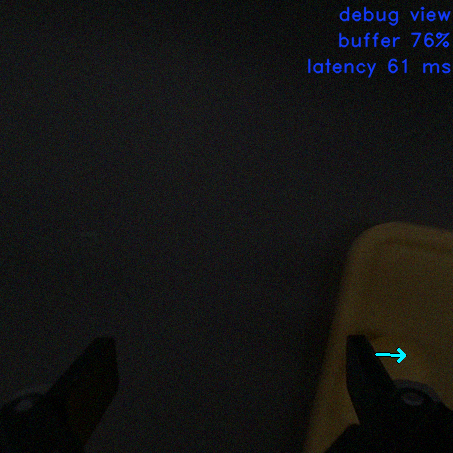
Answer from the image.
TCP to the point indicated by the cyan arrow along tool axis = 16.7 cm
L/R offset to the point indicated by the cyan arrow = Right 13.6 cm
